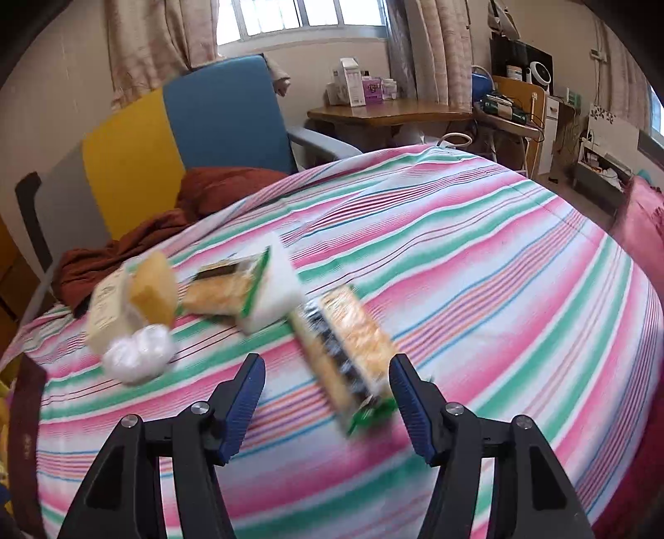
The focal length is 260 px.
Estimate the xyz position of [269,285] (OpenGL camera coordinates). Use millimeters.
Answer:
(-43, 3, -189)

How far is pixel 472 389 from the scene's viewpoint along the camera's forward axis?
0.13 meters

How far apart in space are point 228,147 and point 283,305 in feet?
2.54

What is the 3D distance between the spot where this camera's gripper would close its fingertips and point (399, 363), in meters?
0.04

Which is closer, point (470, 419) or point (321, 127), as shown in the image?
point (470, 419)

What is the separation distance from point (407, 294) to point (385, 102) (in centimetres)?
112.7

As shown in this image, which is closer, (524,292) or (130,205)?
(524,292)

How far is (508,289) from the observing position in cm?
17.9

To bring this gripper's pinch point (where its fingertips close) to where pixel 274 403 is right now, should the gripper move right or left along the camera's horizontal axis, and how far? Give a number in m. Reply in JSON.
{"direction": "left", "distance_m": 0.034}

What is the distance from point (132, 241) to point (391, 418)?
39.9 centimetres

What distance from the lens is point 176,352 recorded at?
0.19 metres

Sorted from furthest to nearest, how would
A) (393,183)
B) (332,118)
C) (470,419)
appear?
(332,118), (393,183), (470,419)

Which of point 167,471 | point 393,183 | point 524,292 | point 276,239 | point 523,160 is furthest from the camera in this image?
point 523,160

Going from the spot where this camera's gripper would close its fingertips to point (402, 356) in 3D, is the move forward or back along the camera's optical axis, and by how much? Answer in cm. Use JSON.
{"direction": "back", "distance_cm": 1.9}

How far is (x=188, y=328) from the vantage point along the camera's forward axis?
8.30 inches

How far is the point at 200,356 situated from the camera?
187 millimetres

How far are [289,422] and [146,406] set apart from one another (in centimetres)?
12.8

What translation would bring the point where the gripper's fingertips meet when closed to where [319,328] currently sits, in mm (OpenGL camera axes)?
(-6, 11, -35)

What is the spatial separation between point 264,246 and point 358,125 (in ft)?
2.21

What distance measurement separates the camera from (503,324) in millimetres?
157

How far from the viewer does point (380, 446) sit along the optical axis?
0.12 metres

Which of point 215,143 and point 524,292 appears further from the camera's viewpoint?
point 215,143

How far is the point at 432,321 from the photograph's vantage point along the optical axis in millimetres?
173

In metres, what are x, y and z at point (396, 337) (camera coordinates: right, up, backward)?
(0.049, -0.033, -0.169)

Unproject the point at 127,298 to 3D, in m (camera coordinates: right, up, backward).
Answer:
(-0.204, -0.009, -0.203)

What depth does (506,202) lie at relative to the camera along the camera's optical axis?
270 mm

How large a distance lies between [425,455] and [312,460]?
0.275ft
